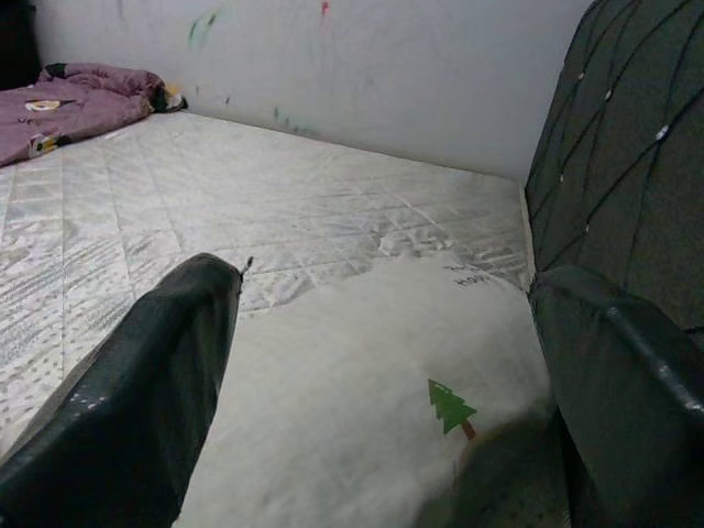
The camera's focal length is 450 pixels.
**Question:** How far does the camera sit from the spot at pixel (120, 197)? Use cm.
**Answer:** Its depth is about 98.6 cm.

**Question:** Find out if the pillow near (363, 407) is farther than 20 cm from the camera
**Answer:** Yes

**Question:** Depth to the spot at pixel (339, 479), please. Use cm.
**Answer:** 32.4 cm from the camera.

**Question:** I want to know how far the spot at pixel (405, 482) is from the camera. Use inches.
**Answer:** Estimated at 13.1 in.

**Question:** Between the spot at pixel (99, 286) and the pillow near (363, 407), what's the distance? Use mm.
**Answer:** About 546 mm.

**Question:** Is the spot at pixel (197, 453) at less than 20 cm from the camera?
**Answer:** Yes

